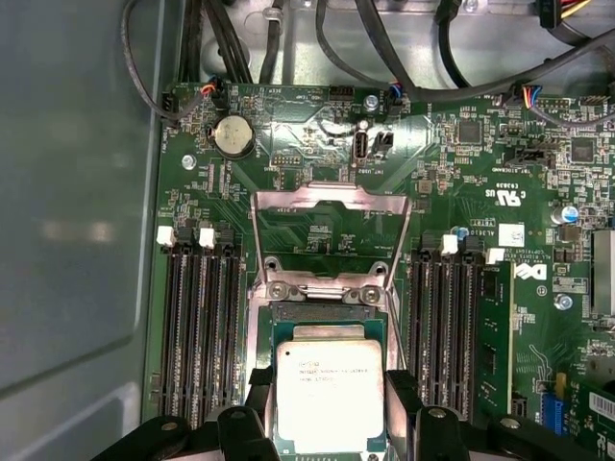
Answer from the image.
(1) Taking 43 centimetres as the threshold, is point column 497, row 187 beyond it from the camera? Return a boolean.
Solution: False
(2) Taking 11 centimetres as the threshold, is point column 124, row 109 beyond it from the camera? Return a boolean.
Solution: True
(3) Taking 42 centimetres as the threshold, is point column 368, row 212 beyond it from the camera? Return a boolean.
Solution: False
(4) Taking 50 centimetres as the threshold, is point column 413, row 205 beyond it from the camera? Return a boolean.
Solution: False
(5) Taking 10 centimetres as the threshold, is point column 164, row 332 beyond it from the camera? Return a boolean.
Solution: True
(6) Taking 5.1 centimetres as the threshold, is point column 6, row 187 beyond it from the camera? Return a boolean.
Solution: True
